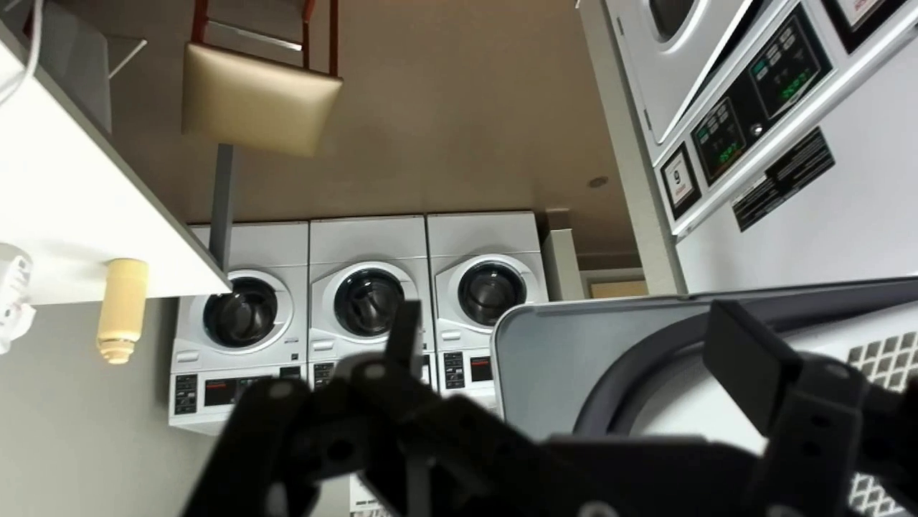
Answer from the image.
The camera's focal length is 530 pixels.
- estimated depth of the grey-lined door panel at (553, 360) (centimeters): 28.7
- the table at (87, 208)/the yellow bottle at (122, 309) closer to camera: table
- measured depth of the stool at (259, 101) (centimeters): 143.9
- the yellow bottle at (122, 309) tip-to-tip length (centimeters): 31.4
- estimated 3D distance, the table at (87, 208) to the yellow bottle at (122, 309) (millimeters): 398
